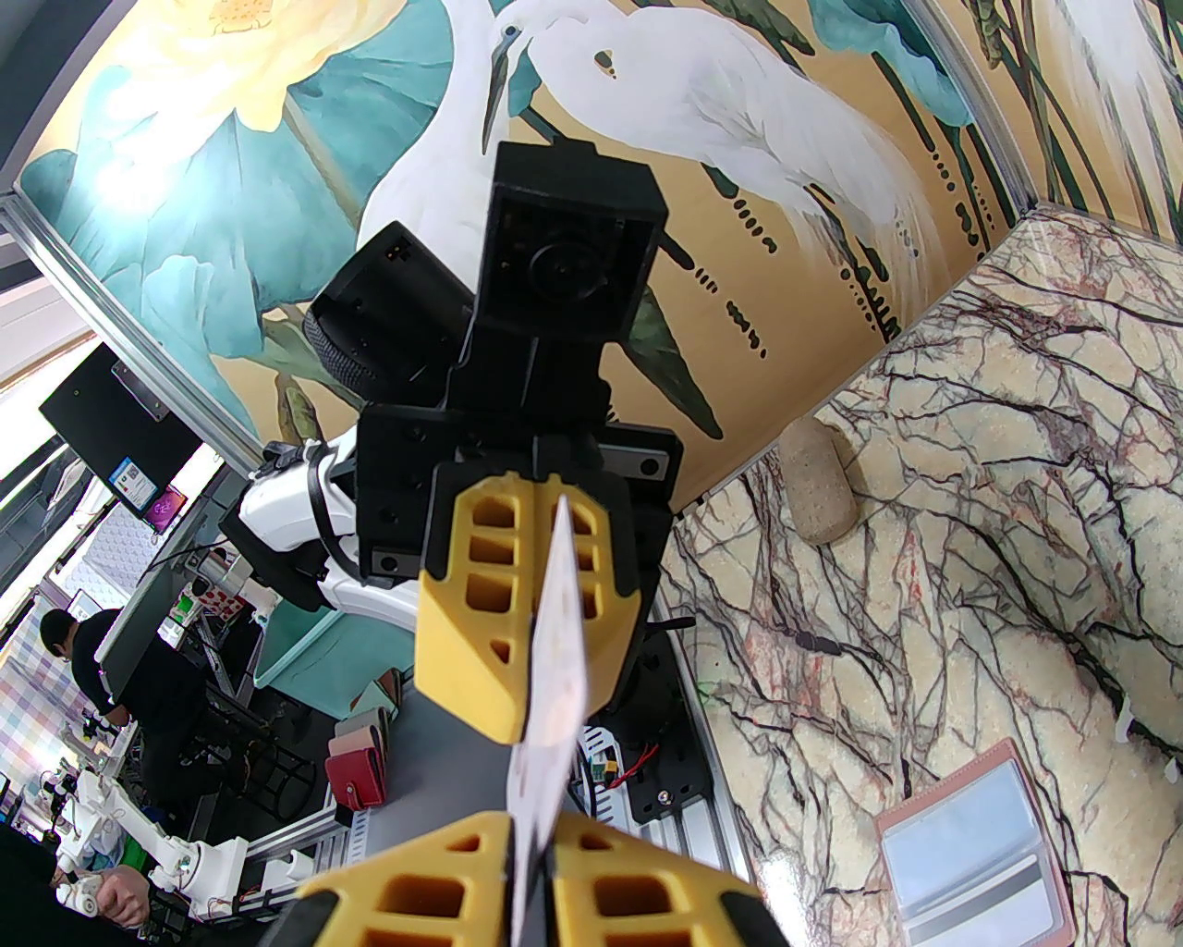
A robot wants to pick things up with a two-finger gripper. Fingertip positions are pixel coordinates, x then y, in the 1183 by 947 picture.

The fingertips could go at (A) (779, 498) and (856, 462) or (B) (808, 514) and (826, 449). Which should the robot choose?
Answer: A

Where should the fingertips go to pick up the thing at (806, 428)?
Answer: [[782, 510], [863, 479]]

